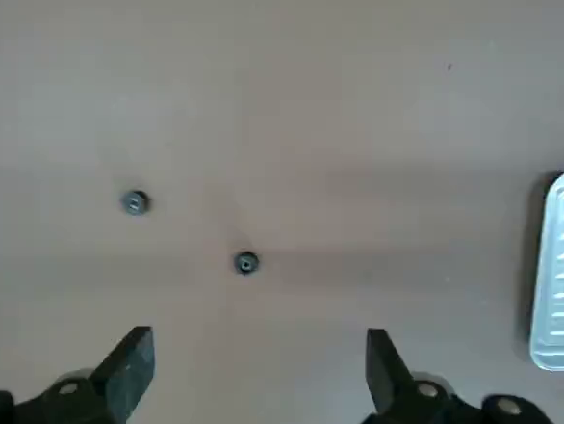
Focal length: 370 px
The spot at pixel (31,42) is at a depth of 30.8 centimetres.
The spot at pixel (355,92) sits 32.5 centimetres from the camera.
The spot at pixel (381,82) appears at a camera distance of 32.4 centimetres.
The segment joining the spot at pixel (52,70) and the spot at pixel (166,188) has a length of 13.5 centimetres.
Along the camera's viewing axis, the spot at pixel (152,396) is 37.0 centimetres out.
